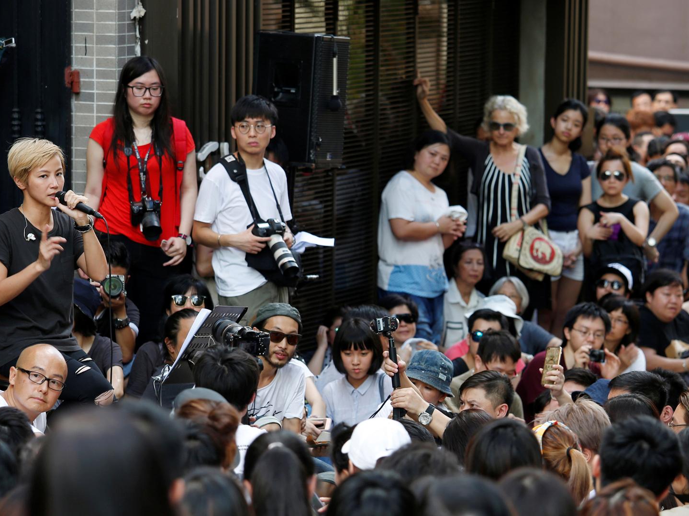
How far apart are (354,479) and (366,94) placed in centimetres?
1238

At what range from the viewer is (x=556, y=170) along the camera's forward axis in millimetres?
18583

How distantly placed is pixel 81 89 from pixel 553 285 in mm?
5461

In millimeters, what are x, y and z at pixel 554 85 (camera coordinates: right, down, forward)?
(1910, -1575, 21709)

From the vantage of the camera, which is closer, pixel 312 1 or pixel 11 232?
pixel 11 232

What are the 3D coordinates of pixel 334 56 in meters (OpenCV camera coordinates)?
(-0.06, -1.29, 15.24)

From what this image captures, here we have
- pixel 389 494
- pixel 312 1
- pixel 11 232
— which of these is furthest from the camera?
pixel 312 1

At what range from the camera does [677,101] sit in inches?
1671

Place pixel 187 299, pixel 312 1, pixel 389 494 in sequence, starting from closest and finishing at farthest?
pixel 389 494 → pixel 187 299 → pixel 312 1

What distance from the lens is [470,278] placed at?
56.3ft

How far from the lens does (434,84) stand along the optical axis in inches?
781

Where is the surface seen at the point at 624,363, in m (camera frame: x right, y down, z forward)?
(1.84, 0.70, 15.69)

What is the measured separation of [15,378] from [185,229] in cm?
364

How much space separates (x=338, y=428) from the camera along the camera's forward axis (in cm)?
952

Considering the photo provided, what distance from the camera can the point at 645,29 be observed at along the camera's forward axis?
43.7m

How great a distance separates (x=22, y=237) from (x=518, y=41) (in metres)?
11.1

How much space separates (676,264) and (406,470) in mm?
13531

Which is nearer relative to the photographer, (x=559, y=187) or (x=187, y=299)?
(x=187, y=299)

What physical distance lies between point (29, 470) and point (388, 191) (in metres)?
12.7

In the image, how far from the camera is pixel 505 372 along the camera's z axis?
1407 cm

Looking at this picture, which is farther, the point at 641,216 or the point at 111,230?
the point at 641,216

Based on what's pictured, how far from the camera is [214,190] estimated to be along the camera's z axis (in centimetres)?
1387

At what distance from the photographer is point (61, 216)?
11637mm
